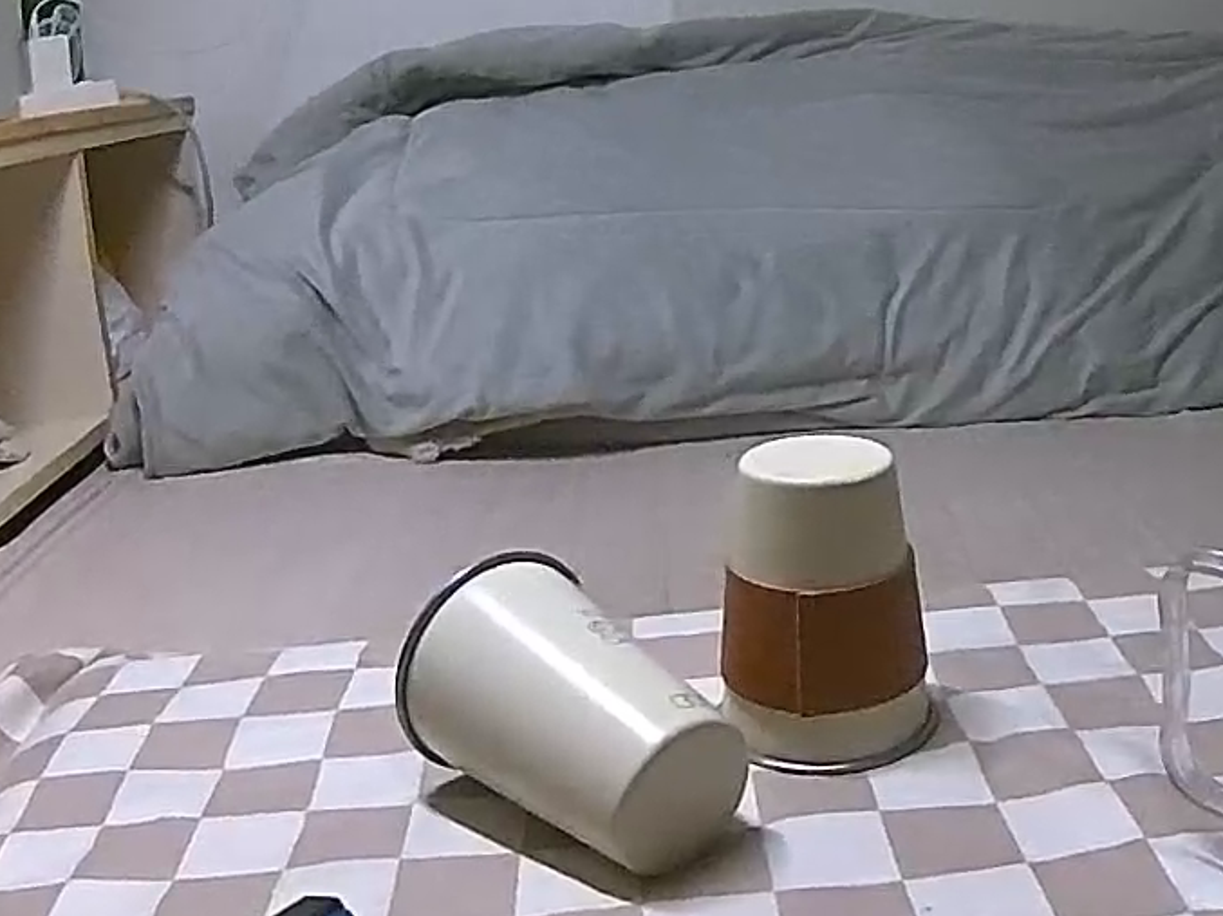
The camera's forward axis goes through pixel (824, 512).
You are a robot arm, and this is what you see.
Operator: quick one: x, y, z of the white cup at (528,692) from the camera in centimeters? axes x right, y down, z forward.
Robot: -9.0, 3.1, 42.2
